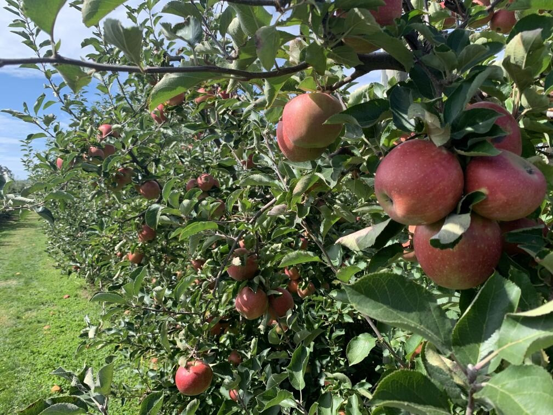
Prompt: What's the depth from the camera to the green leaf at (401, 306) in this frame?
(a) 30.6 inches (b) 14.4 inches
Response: b

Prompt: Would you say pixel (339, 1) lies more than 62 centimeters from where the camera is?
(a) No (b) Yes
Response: a

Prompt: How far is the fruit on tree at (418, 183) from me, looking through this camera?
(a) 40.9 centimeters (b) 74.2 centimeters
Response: a

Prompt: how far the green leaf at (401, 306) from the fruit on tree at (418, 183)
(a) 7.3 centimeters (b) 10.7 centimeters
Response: b

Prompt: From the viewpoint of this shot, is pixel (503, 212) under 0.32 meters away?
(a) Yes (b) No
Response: b

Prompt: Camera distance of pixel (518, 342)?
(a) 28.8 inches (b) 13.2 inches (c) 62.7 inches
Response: b

